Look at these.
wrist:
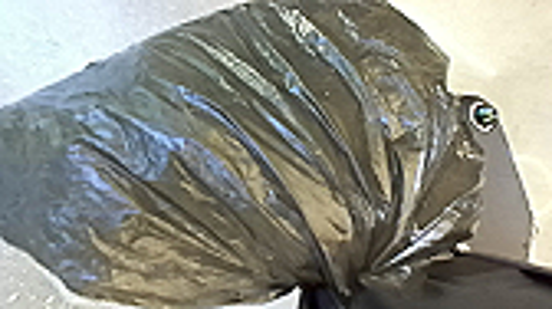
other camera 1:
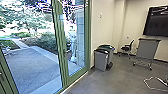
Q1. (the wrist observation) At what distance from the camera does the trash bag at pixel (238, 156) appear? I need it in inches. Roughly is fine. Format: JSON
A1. {"answer_in": 5}

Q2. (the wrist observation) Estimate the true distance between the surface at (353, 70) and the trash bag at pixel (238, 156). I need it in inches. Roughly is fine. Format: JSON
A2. {"answer_in": 3}

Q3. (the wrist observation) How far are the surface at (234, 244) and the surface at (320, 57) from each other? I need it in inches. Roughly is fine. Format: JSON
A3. {"answer_in": 4}

